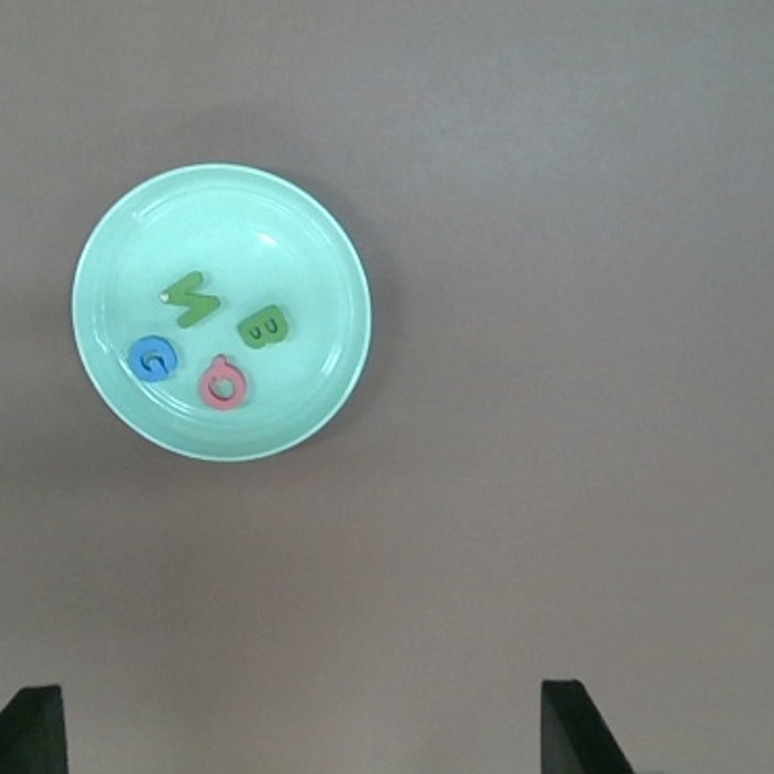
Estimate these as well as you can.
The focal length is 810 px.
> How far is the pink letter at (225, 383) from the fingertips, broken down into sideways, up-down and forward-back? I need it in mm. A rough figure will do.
left: 77 mm / up: 26 mm / forward: 408 mm
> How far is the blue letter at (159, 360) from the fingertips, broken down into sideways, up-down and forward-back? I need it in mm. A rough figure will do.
left: 122 mm / up: 43 mm / forward: 402 mm
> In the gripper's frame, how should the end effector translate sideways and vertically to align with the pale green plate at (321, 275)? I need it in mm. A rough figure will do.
left: 9 mm / up: 101 mm
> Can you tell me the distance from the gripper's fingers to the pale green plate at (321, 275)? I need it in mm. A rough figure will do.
411 mm
